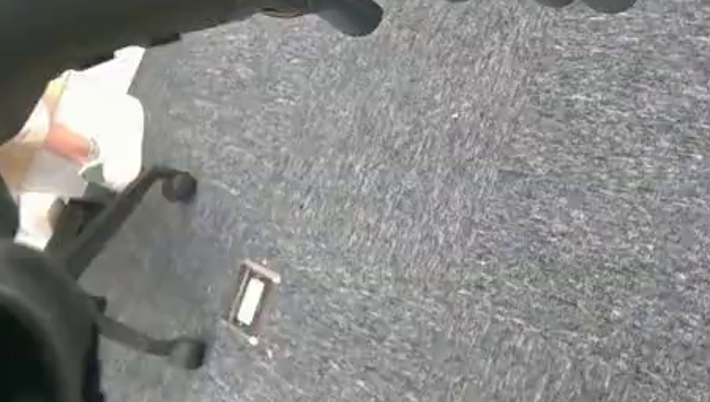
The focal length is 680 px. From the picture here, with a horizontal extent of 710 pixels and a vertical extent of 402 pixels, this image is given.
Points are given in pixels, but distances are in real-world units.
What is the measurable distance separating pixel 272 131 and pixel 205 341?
1.139 ft

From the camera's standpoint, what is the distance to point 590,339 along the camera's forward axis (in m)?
0.592

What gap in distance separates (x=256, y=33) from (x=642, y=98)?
2.555 feet

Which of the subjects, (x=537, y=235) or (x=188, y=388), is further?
(x=188, y=388)

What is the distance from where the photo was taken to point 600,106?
2.131 ft

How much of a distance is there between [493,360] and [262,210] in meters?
0.509

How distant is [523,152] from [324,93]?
15.67 inches

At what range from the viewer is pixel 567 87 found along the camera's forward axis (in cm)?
68.6

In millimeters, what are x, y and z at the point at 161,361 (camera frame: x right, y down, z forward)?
(-319, 273, 1215)

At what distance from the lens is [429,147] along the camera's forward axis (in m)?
0.822

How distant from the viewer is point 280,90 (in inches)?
44.10

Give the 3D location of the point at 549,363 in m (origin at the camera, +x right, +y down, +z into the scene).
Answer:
(0.185, 0.155, 0.619)

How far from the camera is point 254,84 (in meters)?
1.189

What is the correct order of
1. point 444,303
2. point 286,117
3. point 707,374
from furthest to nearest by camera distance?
point 286,117, point 444,303, point 707,374

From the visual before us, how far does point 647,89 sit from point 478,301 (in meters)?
0.277

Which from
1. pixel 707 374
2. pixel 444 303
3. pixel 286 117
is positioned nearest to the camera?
pixel 707 374

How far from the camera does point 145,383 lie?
1.240m

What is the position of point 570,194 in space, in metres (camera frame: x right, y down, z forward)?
(0.214, -0.007, 0.649)

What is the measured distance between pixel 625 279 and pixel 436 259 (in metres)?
0.241

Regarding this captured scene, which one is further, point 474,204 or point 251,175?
point 251,175

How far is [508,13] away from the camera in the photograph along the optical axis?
2.558 ft

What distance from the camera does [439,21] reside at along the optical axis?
869 mm

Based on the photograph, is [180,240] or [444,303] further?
[180,240]
